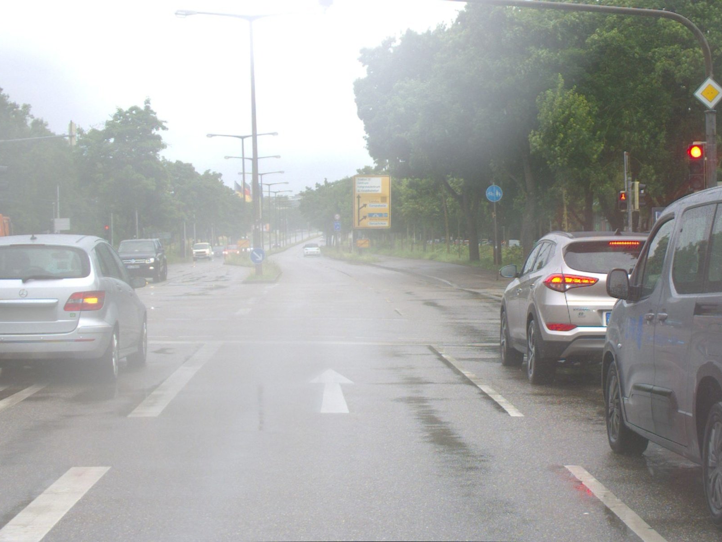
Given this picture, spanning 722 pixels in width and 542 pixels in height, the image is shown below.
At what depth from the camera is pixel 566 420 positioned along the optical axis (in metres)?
13.2

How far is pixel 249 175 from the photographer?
57.8m

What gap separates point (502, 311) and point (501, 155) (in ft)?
192

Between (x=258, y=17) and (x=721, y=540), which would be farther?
(x=258, y=17)

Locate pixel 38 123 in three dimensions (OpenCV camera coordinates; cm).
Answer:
(-506, -230, 2427)

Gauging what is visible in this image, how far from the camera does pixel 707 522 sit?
726 cm

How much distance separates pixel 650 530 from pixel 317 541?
65.6 inches

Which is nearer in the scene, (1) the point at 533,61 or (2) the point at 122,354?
(2) the point at 122,354

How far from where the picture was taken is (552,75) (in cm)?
6155

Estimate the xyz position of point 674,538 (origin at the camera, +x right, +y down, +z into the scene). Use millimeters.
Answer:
(1474, 1244, 7251)

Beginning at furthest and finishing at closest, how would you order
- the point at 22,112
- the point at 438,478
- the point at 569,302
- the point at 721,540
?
the point at 22,112 → the point at 569,302 → the point at 438,478 → the point at 721,540

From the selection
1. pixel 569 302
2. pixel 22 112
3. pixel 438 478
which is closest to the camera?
pixel 438 478

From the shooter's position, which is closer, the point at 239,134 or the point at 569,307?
the point at 569,307

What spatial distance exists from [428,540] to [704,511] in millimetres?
1405

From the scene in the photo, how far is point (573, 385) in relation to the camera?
620 inches

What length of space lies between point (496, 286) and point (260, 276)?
1599 inches

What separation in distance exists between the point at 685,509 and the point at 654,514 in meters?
1.47

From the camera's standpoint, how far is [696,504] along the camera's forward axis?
23.7 feet

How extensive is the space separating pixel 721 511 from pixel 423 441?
4.49 meters

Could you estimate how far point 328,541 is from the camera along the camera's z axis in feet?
25.6

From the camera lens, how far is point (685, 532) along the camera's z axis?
23.8 ft

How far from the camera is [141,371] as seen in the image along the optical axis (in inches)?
638

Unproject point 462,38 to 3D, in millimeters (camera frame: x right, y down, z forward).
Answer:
(4773, -10853, 72756)
